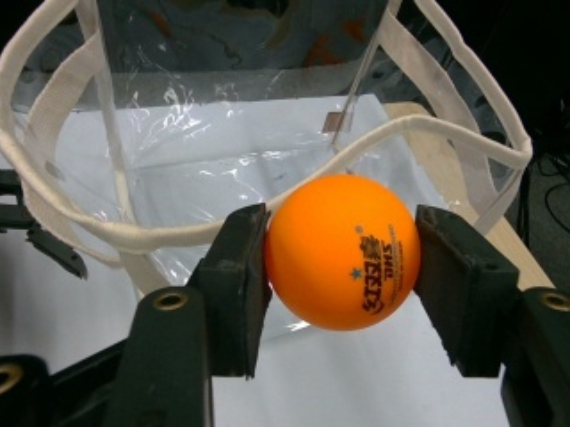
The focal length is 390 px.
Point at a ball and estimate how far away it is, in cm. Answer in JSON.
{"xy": [342, 249], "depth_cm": 8.2}
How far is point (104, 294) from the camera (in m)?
0.31
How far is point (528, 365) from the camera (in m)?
0.07
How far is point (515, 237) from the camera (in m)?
0.49
